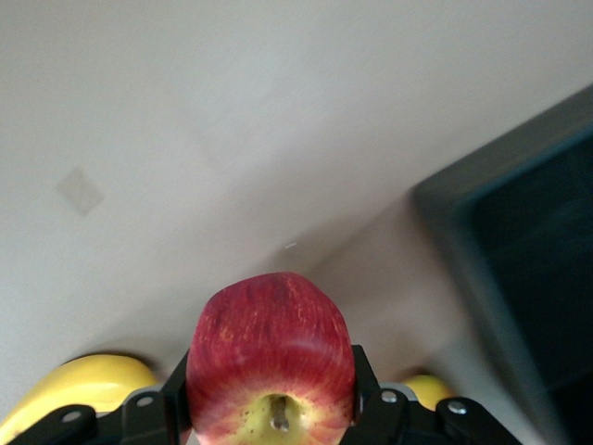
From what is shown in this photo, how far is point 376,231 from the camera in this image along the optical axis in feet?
0.89

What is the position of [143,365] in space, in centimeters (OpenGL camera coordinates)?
(-12.0, -10.6, -27.3)

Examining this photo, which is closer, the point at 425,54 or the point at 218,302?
the point at 218,302

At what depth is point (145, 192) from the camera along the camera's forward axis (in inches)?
10.09

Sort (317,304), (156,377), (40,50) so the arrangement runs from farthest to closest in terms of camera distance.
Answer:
(156,377) → (40,50) → (317,304)

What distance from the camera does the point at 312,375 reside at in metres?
0.12

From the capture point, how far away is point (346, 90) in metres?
0.25

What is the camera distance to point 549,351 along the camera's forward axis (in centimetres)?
29.9

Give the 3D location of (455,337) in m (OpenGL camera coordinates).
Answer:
(0.128, -0.091, -0.293)

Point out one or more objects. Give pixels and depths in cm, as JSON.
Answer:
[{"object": "apple", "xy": [270, 358], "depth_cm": 11.3}]

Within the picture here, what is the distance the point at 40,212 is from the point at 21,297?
68 mm

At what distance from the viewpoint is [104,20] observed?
9.12 inches

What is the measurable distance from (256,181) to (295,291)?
0.14 meters

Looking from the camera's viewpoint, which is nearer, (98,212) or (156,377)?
(98,212)

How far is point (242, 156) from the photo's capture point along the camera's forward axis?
25.4 centimetres

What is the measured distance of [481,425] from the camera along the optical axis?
96 millimetres

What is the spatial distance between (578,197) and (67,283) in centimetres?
39.3

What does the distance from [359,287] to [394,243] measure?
0.04 metres
